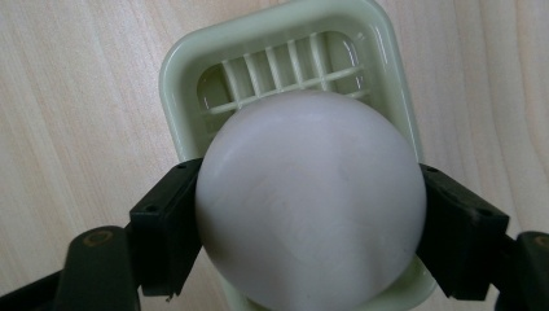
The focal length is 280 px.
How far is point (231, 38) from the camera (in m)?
0.095
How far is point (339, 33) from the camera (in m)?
0.097
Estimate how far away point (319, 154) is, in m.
0.063
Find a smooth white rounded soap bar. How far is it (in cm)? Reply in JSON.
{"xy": [311, 188], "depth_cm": 6.4}
